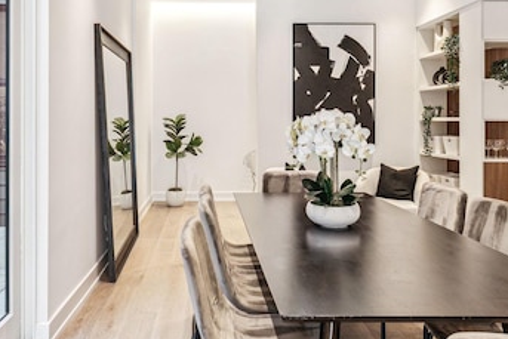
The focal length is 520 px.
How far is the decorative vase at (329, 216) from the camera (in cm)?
233.3
